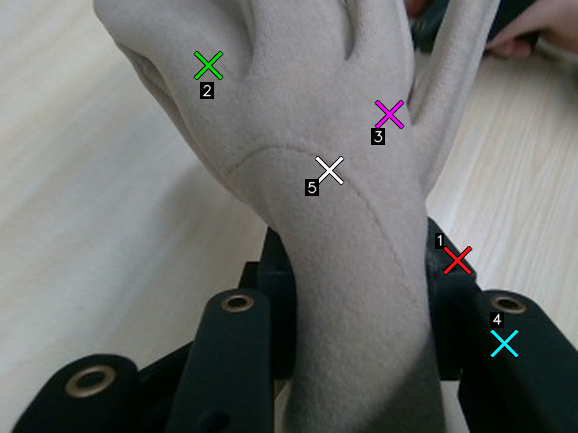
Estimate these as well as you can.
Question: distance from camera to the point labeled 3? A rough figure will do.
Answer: 85 mm

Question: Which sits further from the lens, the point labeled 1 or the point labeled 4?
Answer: the point labeled 1

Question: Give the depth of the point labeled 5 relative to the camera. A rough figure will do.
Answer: 79 mm

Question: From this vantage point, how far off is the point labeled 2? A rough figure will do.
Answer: 89 mm

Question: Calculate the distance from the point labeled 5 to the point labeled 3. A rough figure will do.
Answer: 20 mm

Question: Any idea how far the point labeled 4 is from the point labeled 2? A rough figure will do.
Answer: 81 mm

